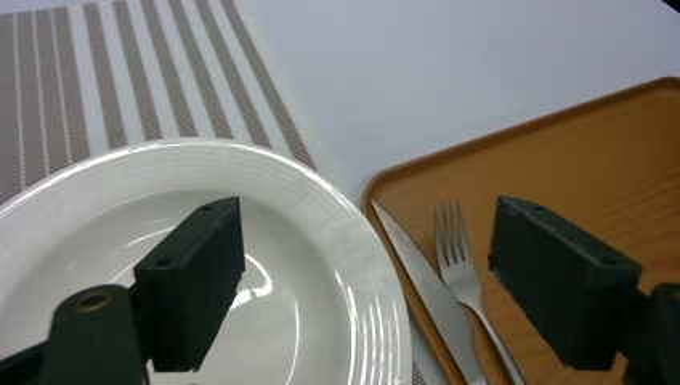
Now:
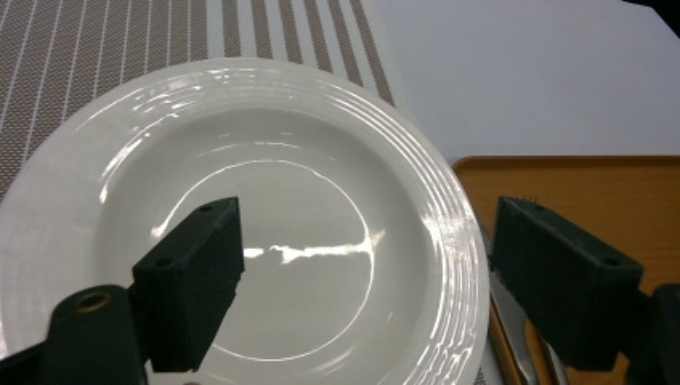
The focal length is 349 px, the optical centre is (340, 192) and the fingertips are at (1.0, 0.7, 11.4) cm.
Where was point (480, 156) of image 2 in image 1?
[399, 165]
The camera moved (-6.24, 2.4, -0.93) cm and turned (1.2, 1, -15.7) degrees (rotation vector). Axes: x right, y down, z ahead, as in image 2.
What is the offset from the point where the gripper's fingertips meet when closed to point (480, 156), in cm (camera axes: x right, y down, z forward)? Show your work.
In image 1: (399, 165)
Lens distortion: small
With the camera's turn undone = (399, 165) rotated by (-1.2, -1, 15.7) degrees = (397, 188)
Shift in x = 397 − 480 = -83 px
Pixels from centre = 397 − 340 = 57 px
Depth = (focal length × move right − pixels from centre × move ahead) ÷ shift = (349 × (-6.24) − 57 × (-0.93)) ÷ (-83) = (-2177.76 − (-53.01)) ÷ (-83) = -2124.75 ÷ (-83) = 25.6 cm
Right of the camera = (x − centre x) × depth ÷ focal length = (480 − 340) × 25.6 ÷ 349 = 10.3 cm
Down from the camera = (y − centre y) × depth ÷ focal length = (156 − 192) × 25.6 ÷ 349 = -2.6 cm
From the fingertips = (right, down, depth) − fingertips = (10.3, -2.6, 25.6) − (1.0, 0.7, 11.4) = (9.3, -3.3, 14.2) cm
Is that point where the fingertips would close? no
